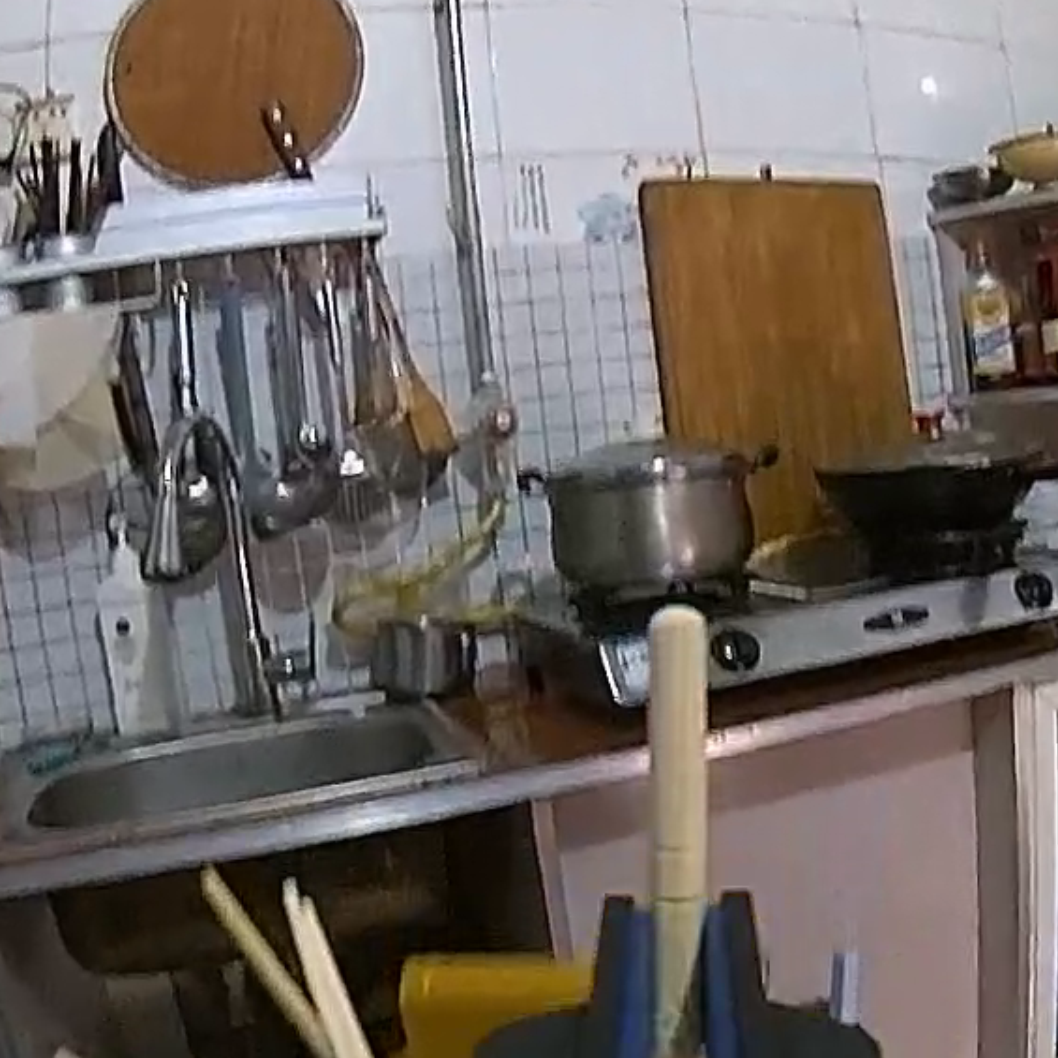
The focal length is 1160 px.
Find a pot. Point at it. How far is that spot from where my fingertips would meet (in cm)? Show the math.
Where the fingertips would meet: at (678, 942), depth ≈ 12.9 cm
Pot: at (648, 515), depth ≈ 132.5 cm
Forward = object depth − fingertip depth = 132.5 − 12.9 = 119.6 cm
Right of the fingertips ≈ -2.4 cm
Down from the fingertips ≈ -16.2 cm
Straight-line distance = √(forward² + right² + down²) = √(119.6² + (-2.4)² + (-16.2)²) = 120.7 cm
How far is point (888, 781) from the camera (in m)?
1.326
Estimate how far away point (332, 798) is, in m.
1.045
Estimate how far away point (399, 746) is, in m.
1.224
